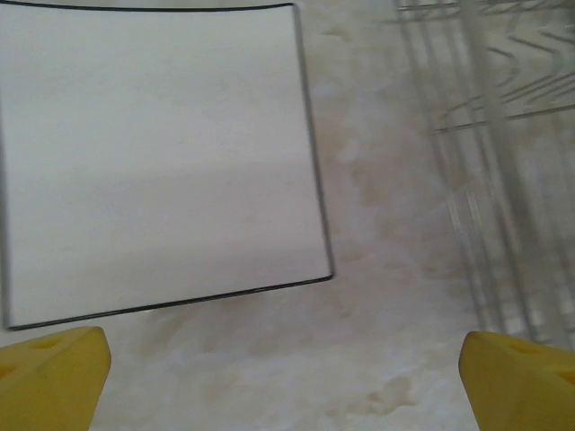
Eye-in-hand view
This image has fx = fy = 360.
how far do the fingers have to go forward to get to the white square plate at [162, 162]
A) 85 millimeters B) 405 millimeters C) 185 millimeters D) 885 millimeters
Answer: C
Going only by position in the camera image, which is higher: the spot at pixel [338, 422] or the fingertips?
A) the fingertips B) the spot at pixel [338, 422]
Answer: A
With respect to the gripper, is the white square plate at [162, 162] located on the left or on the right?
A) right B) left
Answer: B
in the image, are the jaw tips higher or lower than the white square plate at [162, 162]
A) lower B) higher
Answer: A
